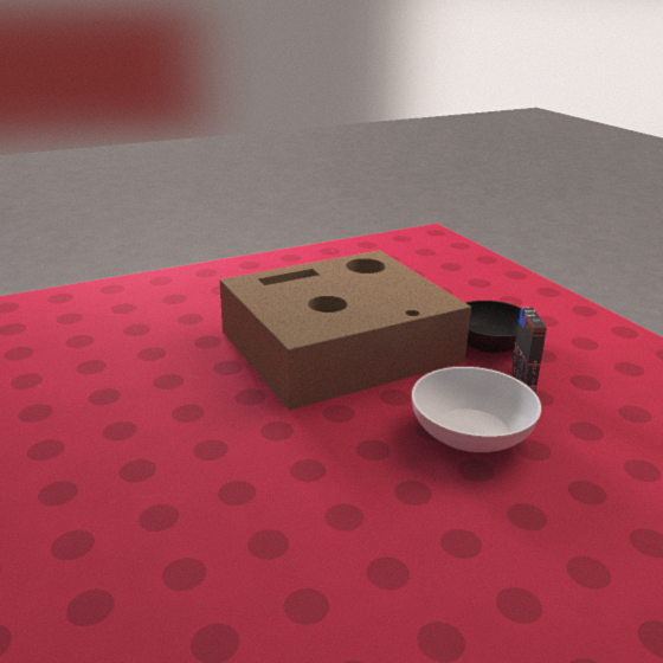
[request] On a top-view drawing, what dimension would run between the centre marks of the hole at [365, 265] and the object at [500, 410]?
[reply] 23.7 cm
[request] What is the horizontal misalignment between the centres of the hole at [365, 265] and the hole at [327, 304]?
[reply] 10.6 cm
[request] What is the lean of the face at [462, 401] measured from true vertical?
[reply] 53 deg
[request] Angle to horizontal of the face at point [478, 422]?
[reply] 0 deg
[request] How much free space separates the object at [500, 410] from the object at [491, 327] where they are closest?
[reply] 7.7 cm
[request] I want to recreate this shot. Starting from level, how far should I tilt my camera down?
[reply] 27 deg
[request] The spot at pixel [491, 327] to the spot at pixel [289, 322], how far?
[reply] 24.0 cm
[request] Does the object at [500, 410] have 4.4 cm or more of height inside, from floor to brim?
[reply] no
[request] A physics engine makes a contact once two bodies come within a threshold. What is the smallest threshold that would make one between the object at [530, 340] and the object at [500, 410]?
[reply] 3.9 cm
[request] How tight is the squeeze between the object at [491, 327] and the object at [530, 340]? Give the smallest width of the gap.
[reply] 1.3 cm
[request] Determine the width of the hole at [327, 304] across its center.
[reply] 3.8 cm
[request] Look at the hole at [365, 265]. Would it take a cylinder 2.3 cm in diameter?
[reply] yes
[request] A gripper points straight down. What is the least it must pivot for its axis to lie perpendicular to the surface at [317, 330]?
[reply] 0 deg
